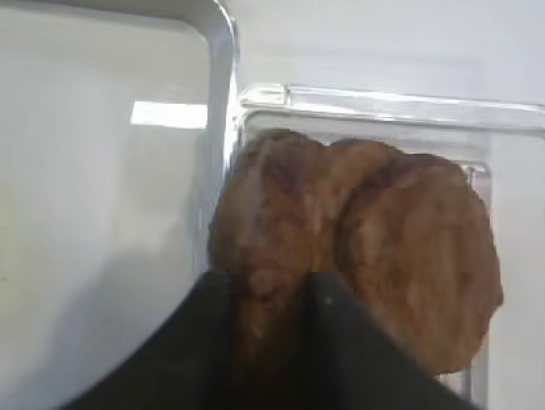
the spot at pixel (327, 314) or the spot at pixel (356, 114) in front:
The spot at pixel (327, 314)
the spot at pixel (431, 79) depth value:
30.8 centimeters
the spot at pixel (422, 275) distance from lens:
25.0 centimeters
extra camera distance the spot at pixel (426, 13) compared to the spot at pixel (394, 258):
7.2 centimeters
